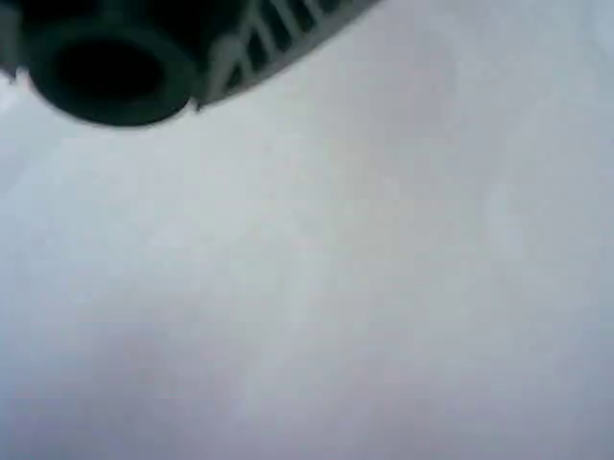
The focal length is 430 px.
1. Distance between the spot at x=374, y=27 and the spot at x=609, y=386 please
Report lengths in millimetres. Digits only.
218
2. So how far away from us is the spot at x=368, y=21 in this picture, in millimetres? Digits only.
158
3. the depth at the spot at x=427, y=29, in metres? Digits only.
0.16
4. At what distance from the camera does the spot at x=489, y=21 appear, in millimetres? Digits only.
157
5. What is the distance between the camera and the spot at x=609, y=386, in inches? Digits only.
9
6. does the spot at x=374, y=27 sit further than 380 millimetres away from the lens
No
